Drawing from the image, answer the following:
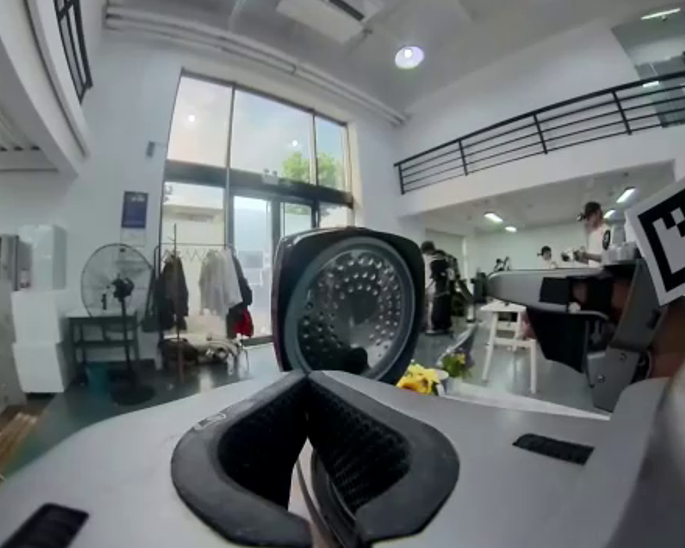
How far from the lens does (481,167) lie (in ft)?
12.84

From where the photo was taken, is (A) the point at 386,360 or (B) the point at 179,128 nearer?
(A) the point at 386,360

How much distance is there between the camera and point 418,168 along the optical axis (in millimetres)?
4887

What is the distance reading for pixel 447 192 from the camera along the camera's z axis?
4.42 metres

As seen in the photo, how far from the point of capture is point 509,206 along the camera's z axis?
4.30 m

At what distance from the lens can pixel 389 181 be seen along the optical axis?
5.08 metres

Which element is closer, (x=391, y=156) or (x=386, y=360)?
(x=386, y=360)

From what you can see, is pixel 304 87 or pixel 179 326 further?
pixel 304 87

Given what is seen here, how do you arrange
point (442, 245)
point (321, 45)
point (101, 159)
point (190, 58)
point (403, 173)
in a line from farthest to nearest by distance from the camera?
point (442, 245) > point (403, 173) > point (321, 45) > point (190, 58) > point (101, 159)

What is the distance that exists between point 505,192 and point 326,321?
4638mm

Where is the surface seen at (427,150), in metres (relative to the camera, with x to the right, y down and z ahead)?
(1.889, -2.608, 4.657)

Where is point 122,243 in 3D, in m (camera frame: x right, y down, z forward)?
(-2.448, -0.310, 1.949)

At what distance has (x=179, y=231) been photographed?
2.59 metres

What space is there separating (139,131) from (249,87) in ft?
7.01

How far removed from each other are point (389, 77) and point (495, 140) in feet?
9.08

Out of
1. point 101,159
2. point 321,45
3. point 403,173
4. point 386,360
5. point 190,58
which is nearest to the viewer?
point 386,360

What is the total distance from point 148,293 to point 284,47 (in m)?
4.64

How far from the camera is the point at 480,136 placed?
3.84 m

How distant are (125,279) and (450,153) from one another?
5.53 metres

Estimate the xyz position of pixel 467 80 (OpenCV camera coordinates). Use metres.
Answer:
(2.696, -3.804, 3.724)

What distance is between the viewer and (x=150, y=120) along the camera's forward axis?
2.06 meters

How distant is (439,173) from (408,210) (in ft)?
3.33

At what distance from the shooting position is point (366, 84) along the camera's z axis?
174.56 inches
